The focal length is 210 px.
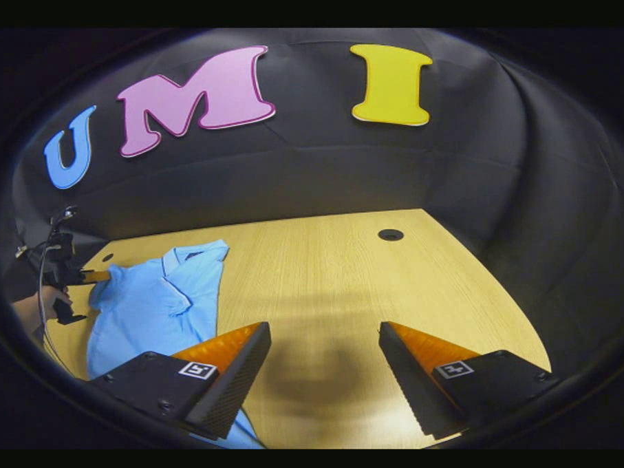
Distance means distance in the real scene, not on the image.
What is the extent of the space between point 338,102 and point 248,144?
21.1 centimetres

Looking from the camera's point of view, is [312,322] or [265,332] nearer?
[265,332]

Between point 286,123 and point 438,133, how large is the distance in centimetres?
34.8

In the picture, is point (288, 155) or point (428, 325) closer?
point (428, 325)

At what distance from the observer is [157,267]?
1.290ft

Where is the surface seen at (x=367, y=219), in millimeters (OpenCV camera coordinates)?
(138, -44, 513)

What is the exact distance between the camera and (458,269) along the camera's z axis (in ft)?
0.990

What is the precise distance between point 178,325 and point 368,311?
307 mm

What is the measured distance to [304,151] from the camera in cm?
41.7

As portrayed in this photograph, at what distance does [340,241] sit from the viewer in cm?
42.9

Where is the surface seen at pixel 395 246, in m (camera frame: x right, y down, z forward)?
(0.166, 0.025, 0.393)

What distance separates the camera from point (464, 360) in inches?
2.26

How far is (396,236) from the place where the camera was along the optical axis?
424 millimetres

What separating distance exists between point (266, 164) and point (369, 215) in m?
0.296

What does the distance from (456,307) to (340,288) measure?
18.9cm

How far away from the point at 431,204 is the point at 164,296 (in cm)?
71.8

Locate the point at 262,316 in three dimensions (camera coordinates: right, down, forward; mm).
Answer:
(-74, 133, 274)

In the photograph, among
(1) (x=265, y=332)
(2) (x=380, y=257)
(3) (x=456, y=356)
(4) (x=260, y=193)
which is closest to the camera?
(3) (x=456, y=356)

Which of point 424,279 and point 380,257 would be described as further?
point 380,257

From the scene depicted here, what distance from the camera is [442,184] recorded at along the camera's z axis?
1.559 feet

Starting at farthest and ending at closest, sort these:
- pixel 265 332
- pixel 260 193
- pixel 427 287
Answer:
pixel 260 193
pixel 427 287
pixel 265 332

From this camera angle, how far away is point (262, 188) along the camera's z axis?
49.1 centimetres

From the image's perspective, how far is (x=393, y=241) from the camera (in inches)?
16.09
